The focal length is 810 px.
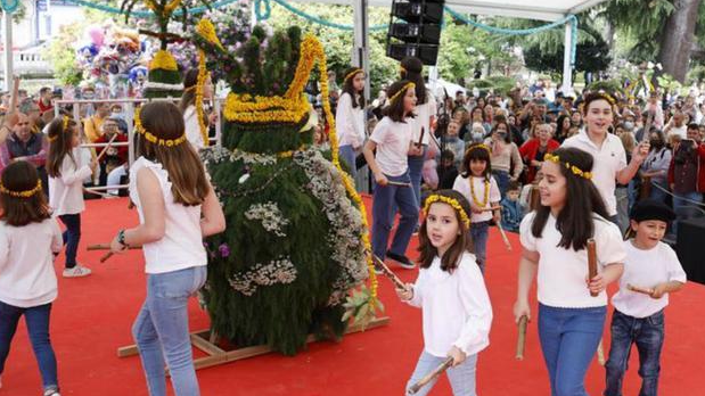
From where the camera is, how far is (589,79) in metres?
26.6

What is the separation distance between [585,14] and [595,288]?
83.1ft

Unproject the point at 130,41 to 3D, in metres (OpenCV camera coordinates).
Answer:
(-3.74, -2.64, 13.72)

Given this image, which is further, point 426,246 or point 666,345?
point 666,345

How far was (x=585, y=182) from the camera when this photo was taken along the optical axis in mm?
3419

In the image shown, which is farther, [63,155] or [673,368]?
[63,155]

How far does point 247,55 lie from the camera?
15.2ft

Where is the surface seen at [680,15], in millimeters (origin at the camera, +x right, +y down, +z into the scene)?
(10448, -5823, 25053)

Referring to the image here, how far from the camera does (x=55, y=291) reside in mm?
4246

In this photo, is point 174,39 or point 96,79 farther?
point 96,79

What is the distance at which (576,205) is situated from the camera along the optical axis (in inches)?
134

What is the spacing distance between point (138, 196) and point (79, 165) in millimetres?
3349

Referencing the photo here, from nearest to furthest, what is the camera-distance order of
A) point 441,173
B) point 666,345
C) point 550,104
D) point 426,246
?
point 426,246 → point 666,345 → point 441,173 → point 550,104

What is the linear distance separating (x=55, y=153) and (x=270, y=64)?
2479mm

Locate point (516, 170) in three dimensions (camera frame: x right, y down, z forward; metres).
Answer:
(1.82, -0.31, 8.83)

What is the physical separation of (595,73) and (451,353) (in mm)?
25738

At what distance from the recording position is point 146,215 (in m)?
3.35

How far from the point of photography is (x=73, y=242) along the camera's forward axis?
6621 mm

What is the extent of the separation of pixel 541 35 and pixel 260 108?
24165 mm

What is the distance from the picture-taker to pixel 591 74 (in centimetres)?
2701

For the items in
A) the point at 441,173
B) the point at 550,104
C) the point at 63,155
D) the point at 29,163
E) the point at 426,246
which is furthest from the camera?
the point at 550,104

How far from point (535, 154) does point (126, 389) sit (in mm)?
6733

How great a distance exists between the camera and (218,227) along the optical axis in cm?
364
